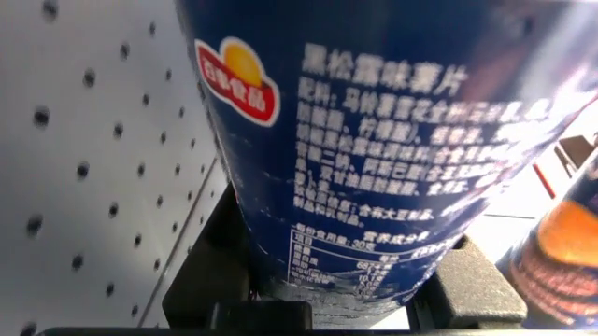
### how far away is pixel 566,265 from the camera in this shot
about 15.9 centimeters

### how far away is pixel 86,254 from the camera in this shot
about 12.4 centimeters

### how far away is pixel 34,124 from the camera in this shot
about 9.9 centimeters

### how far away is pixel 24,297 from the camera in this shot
about 10.0 centimeters

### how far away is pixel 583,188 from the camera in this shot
about 14.7 centimeters

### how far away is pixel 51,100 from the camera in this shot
about 10.4 centimeters

